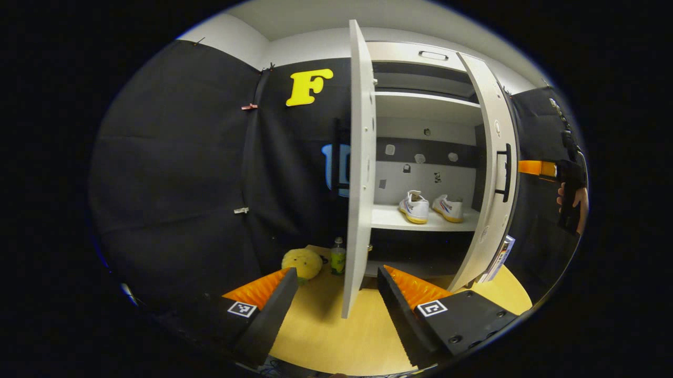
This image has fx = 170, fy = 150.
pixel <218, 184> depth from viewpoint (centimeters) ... 71
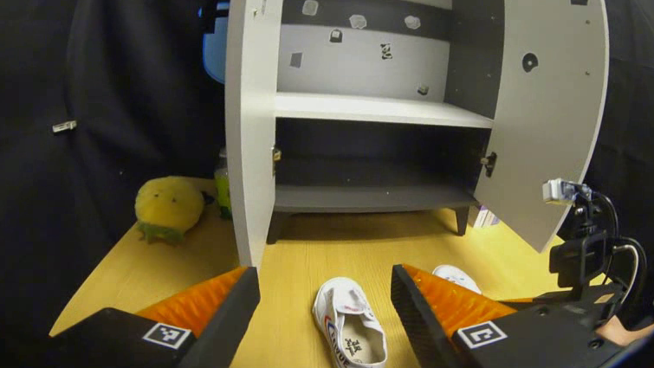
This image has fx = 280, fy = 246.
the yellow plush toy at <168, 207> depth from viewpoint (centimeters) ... 50
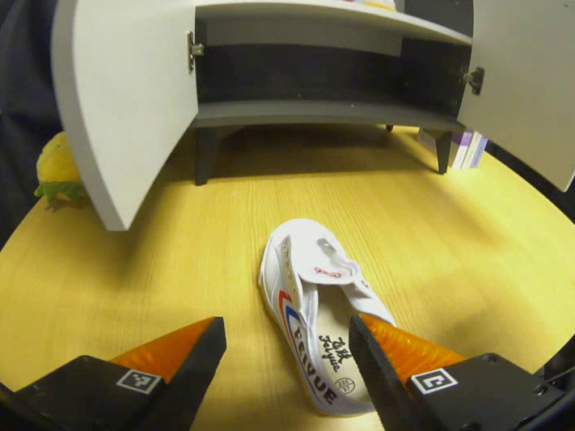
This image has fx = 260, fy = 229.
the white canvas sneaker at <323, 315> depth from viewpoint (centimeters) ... 20
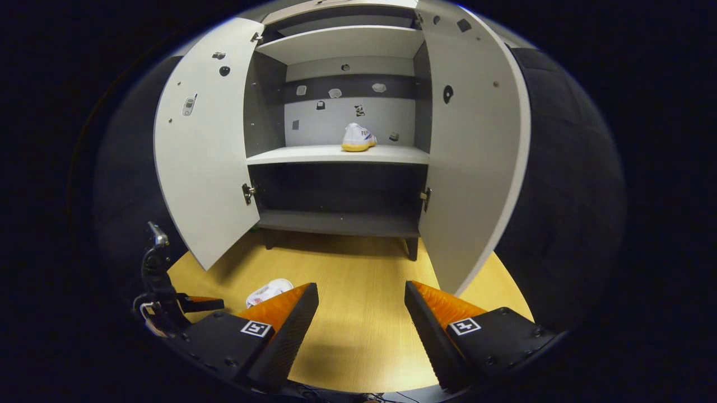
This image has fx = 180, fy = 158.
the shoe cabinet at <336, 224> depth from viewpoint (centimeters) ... 47
